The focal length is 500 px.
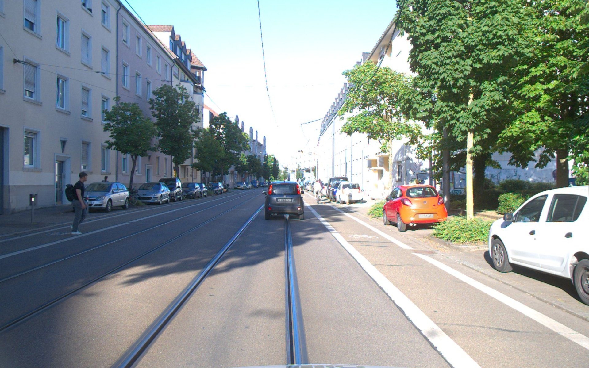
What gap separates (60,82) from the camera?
2741cm

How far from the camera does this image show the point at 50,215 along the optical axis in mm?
21744

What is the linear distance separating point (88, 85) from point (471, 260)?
27486 millimetres

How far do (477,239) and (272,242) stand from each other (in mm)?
5079

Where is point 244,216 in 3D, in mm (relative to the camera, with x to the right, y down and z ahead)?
(-2346, 1427, 21244)

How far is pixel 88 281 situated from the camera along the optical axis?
753cm

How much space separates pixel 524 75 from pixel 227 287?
41.3 ft

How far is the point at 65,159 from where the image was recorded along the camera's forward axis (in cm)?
2786

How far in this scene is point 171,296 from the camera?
6663 mm

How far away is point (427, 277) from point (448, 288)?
83 centimetres

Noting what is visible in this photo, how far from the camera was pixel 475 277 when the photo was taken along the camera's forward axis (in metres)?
8.34

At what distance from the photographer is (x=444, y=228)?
13.4 m

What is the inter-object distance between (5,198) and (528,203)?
71.0ft

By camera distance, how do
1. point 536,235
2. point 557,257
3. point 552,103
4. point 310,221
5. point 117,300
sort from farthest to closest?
1. point 310,221
2. point 552,103
3. point 536,235
4. point 557,257
5. point 117,300

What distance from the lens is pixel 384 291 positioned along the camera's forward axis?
6.98 m

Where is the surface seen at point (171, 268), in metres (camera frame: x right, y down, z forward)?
(-2.22, 1.45, 8.62)

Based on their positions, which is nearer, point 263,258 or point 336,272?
point 336,272

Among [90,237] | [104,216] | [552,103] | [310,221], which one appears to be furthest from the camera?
[104,216]

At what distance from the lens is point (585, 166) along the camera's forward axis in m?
12.4

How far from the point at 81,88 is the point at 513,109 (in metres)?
24.6

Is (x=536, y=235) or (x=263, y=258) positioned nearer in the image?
(x=536, y=235)

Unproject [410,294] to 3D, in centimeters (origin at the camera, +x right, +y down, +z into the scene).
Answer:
(155, 150, 689)

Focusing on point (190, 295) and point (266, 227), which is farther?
point (266, 227)
